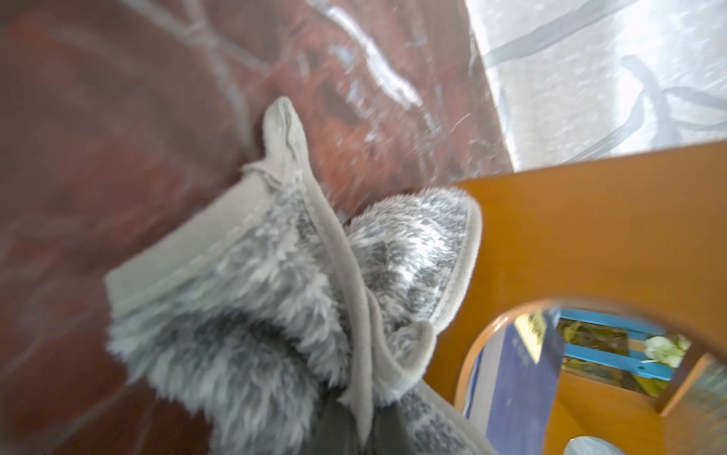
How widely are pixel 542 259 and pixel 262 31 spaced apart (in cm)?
15.1

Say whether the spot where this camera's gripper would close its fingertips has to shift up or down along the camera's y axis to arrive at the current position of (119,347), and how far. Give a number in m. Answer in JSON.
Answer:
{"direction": "up", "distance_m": 0.022}

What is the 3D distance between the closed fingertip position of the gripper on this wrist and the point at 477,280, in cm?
7.5

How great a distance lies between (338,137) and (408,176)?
2.49 inches

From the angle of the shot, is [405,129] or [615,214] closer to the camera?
[615,214]

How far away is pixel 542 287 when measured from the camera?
0.375ft

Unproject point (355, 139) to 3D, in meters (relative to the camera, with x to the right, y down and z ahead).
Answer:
(-0.003, -0.042, 0.131)

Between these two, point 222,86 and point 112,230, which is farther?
point 222,86

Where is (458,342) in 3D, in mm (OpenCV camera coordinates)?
(46, 52, 123)

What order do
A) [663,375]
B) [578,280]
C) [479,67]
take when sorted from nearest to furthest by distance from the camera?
[578,280], [479,67], [663,375]

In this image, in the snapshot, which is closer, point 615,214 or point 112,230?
point 112,230

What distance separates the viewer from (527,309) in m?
0.117

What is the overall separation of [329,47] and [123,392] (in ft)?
0.453

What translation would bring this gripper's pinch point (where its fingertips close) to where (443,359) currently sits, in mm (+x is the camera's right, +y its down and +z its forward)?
(39, 9, 27)

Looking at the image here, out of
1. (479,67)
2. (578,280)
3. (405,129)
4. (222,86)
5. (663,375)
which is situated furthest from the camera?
(663,375)

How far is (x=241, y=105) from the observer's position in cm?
8.9

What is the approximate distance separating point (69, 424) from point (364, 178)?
123 mm

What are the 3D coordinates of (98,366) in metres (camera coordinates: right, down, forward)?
(-0.064, 0.032, 0.061)

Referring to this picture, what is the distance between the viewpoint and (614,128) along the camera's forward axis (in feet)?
1.104

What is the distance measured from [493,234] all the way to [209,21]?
0.497 ft

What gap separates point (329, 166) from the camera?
11.8 centimetres

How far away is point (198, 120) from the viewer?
7.9 cm

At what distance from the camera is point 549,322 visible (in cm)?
23.2

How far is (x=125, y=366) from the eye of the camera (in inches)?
2.55

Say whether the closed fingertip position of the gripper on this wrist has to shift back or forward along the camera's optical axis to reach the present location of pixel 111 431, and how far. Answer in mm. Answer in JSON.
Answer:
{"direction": "back", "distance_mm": 33}

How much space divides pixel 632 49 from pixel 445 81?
0.234 meters

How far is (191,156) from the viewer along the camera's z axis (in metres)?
0.077
